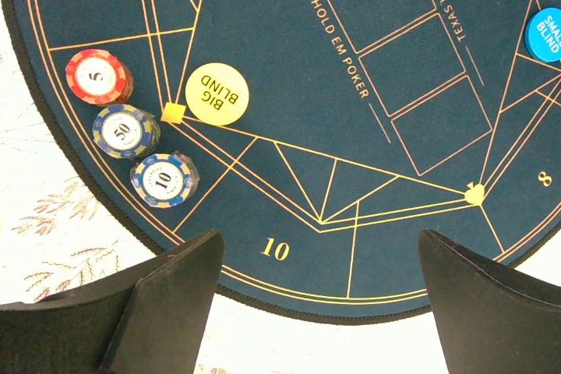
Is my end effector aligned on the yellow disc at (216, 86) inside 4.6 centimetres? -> no
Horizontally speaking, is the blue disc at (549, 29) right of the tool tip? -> yes
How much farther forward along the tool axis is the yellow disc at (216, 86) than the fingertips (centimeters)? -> 16.0
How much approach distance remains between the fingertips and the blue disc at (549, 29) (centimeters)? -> 24.5
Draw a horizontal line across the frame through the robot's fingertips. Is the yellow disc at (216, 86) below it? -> no
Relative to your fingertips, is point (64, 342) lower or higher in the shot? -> lower
